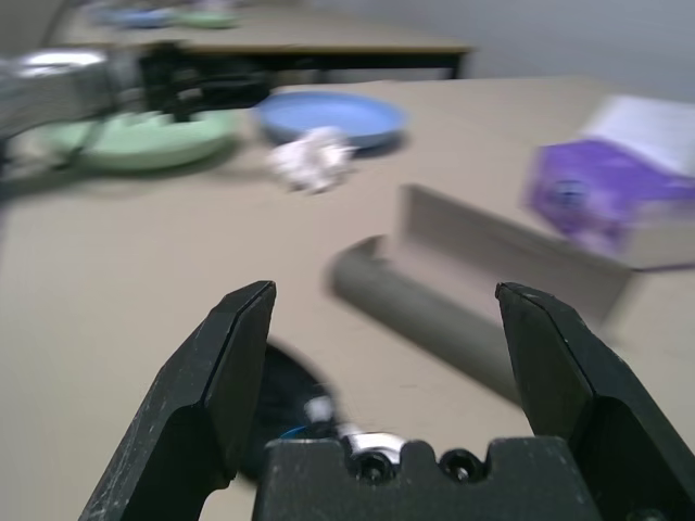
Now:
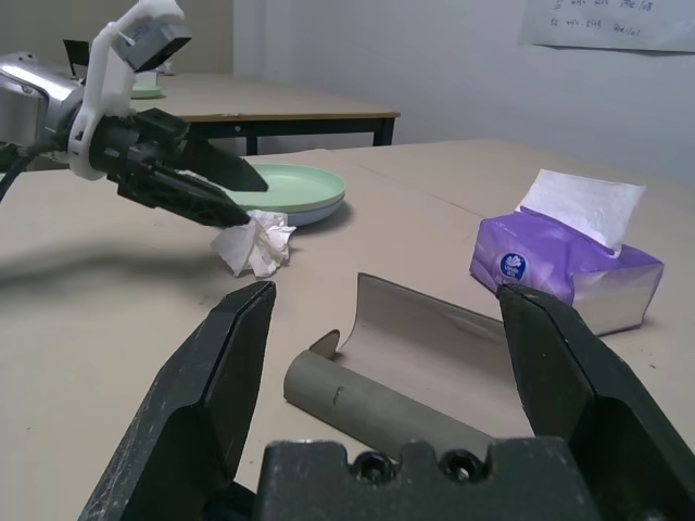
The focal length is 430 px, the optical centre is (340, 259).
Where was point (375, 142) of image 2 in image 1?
[446, 77]
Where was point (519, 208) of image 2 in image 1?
[583, 135]
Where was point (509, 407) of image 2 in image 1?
hidden
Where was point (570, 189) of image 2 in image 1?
[645, 114]
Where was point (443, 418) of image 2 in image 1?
[473, 313]
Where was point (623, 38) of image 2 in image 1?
out of view
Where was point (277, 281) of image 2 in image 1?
[331, 196]
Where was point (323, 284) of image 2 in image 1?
[374, 202]
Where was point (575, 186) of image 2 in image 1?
[651, 110]
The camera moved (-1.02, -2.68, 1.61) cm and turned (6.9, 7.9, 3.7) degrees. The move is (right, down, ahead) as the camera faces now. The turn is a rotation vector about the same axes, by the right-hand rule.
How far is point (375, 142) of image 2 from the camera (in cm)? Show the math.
Match in image 1: (446, 77)
Lens distortion: small
Without the rotation = (446, 77) rotated by (-6.9, -7.9, -3.7) degrees = (372, 134)
Parallax in y = 134 - 142 = -8 px, too small to triangulate
Depth ~ 160.2 cm
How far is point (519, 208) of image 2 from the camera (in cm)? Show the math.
Match in image 1: (583, 135)
Lens distortion: small
Without the rotation = (583, 135) rotated by (-6.9, -7.9, -3.7) degrees = (499, 183)
Parallax in y = 183 - 208 = -25 px
Pixels from centre = 183 - 259 = -76 px
Depth = (focal length * move down - pixels from centre * move ahead) / parallax = (430 * (-2.68) - (-76) * 1.61) / (-25) = (-1152.4 - (-122.36)) / (-25) = -1030.04 / (-25) = 41.2 cm
